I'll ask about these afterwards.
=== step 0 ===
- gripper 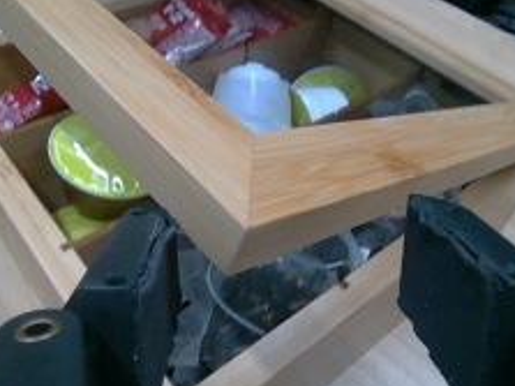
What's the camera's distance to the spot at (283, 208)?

about 93 millimetres

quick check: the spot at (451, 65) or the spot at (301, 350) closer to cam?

the spot at (301, 350)

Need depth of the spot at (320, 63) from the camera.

about 324 millimetres

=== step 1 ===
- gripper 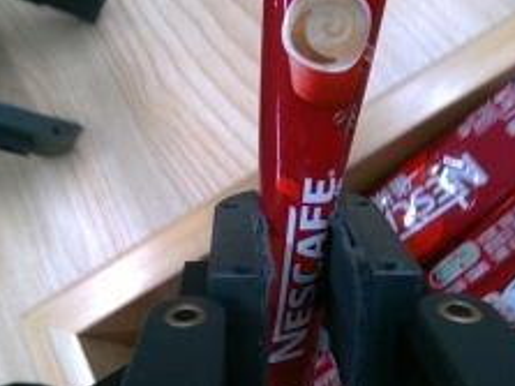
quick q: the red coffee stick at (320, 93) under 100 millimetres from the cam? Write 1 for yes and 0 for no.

1

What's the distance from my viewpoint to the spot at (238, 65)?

about 225 millimetres

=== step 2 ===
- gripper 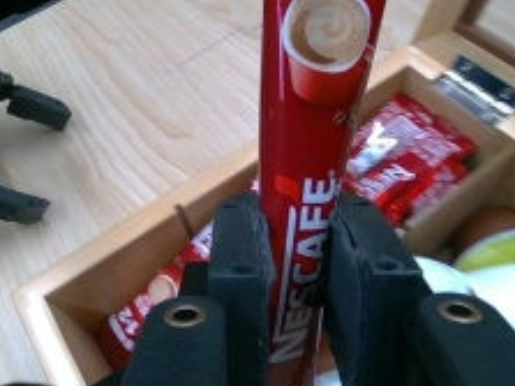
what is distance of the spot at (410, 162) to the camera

about 241 millimetres

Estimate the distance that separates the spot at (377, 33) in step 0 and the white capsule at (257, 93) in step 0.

about 91 millimetres

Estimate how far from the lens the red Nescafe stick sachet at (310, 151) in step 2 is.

about 81 millimetres

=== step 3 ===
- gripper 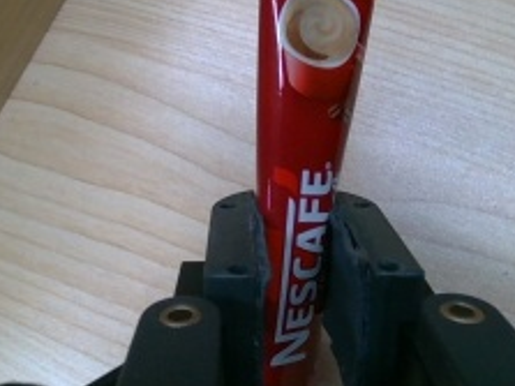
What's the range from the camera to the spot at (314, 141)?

about 79 millimetres

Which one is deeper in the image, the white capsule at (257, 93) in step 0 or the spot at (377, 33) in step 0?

the spot at (377, 33) in step 0

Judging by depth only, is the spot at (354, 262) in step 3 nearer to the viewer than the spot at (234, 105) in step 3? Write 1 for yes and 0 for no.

1

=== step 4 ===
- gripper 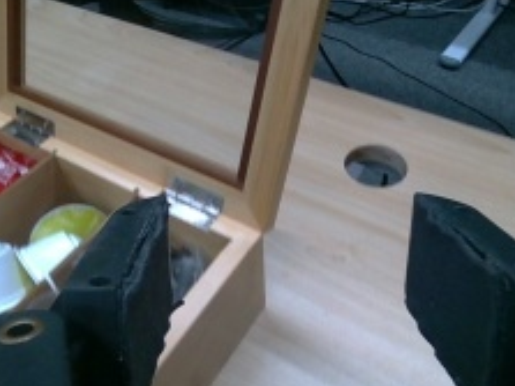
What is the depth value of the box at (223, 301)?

about 256 millimetres

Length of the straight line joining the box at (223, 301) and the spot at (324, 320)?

about 85 millimetres

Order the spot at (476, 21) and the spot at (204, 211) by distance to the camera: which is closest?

the spot at (204, 211)

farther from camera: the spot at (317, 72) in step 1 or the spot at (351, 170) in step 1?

the spot at (351, 170) in step 1

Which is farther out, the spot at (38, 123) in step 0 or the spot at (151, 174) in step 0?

the spot at (38, 123) in step 0

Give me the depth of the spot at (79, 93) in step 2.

about 383 millimetres

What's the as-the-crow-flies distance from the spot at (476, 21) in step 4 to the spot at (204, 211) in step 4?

about 1740 millimetres

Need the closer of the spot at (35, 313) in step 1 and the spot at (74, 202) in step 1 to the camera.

the spot at (35, 313) in step 1

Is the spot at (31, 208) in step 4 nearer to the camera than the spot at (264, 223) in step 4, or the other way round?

the spot at (264, 223) in step 4

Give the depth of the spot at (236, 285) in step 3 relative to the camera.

about 72 millimetres

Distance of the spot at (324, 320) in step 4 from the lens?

about 313 millimetres

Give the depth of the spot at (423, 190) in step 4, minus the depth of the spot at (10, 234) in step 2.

69 millimetres

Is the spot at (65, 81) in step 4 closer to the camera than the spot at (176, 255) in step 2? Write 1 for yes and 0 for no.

0

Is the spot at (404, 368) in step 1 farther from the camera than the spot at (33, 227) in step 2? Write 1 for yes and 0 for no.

0

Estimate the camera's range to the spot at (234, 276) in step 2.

about 72 millimetres

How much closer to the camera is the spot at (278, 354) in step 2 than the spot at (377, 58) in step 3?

51 millimetres

